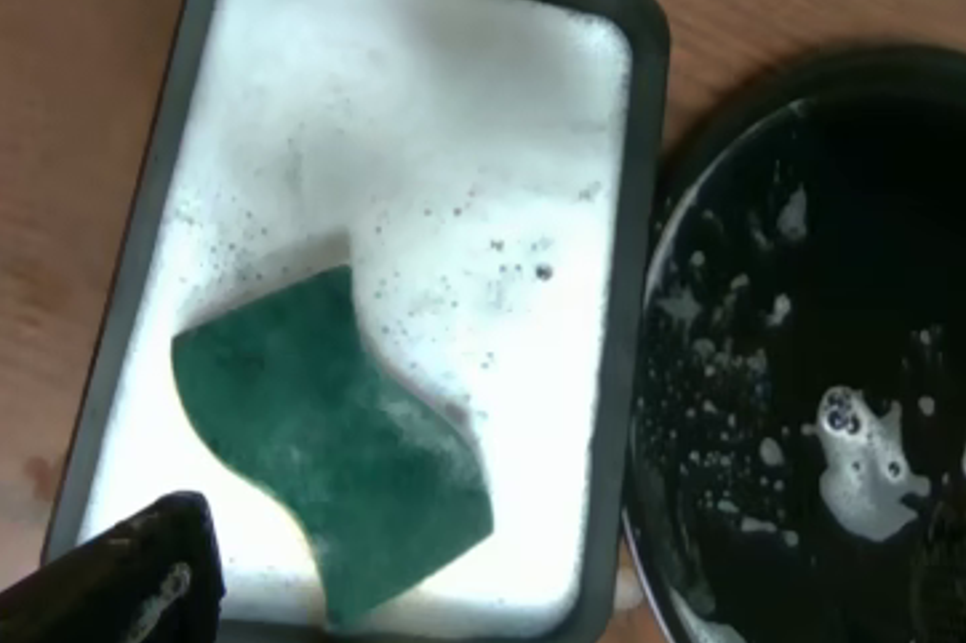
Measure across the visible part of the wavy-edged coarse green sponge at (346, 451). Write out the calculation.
Physical size ≈ 11.4 cm
Opposite edges: (243, 306), (433, 573)
Apparent size = √((433 − 243)² + (573 − 306)²) = 328 px
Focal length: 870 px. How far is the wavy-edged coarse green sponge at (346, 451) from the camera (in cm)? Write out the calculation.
Depth = focal length × physical size / apparent size = 870 × 11.4 / 328 = 30.2 cm
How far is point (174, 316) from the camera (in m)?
0.309
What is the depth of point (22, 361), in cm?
30.3
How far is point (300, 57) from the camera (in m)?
0.342
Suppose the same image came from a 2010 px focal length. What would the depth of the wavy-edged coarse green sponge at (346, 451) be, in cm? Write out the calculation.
Depth = focal length × physical size / apparent size = 2010 × 11.4 / 328 = 69.9 cm
